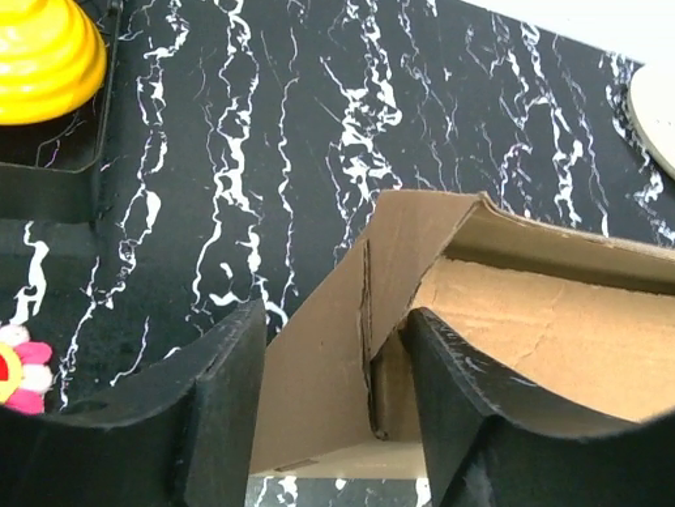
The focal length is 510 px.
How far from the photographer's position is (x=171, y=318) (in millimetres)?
308

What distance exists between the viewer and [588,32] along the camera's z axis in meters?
0.64

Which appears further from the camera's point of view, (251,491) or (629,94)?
(629,94)

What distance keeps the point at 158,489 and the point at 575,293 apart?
160 millimetres

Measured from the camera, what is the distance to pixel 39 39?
29.1cm

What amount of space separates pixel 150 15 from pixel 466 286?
1.209ft

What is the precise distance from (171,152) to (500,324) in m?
0.27

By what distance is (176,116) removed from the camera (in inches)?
14.66

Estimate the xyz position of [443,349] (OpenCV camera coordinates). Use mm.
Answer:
(23, 21, 109)

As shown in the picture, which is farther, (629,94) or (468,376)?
(629,94)

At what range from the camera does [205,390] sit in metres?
0.09

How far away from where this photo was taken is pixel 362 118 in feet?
1.43

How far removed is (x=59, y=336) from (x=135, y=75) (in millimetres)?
201

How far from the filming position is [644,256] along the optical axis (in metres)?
0.17

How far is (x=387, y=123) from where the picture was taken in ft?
1.45

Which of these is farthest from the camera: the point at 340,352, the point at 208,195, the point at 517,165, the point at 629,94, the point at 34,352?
the point at 629,94

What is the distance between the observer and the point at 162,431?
2.72 inches

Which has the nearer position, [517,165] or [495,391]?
[495,391]

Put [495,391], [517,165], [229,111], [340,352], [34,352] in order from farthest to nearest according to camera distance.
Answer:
[517,165], [229,111], [34,352], [340,352], [495,391]

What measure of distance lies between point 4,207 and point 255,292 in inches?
5.75

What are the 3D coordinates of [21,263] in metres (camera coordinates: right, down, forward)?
(-0.181, 0.006, 0.292)

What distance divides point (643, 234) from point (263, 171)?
0.38m

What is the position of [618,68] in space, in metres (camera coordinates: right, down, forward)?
(0.353, -0.233, 0.628)
